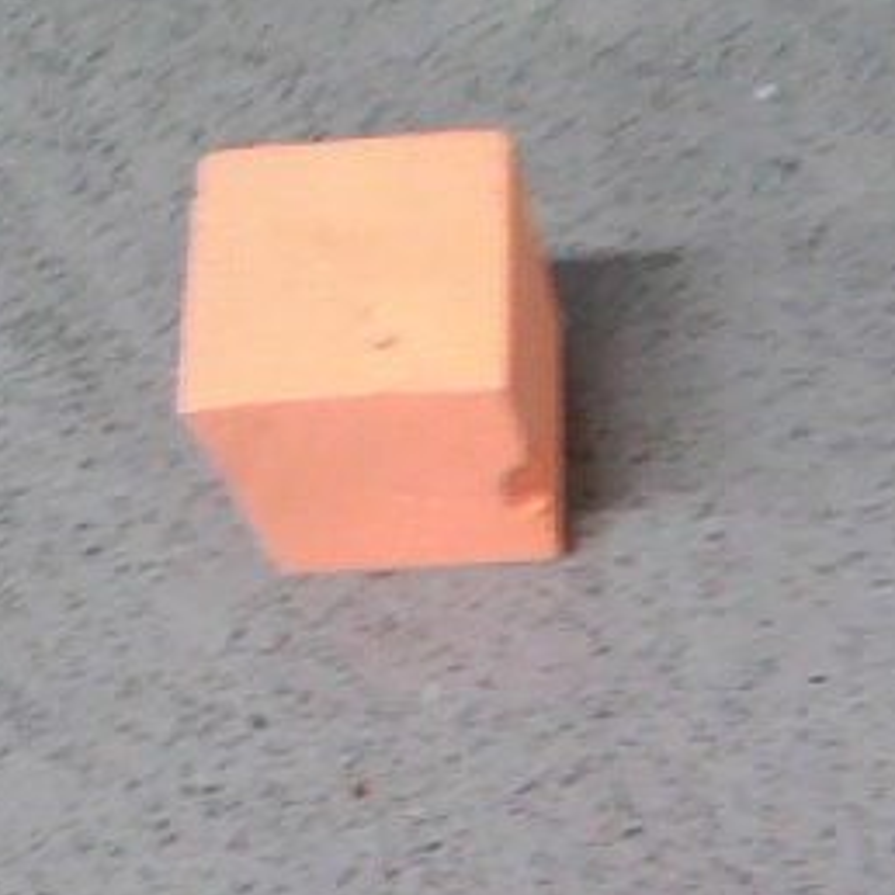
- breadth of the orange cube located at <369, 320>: 7.6 cm
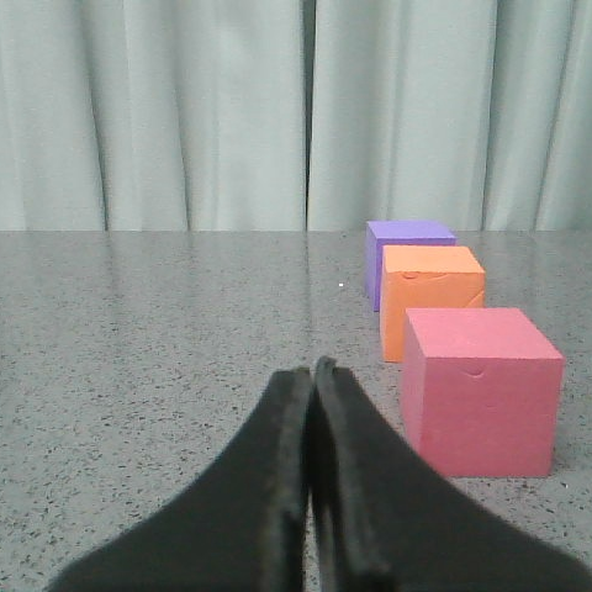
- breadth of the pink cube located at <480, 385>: 7.9 cm
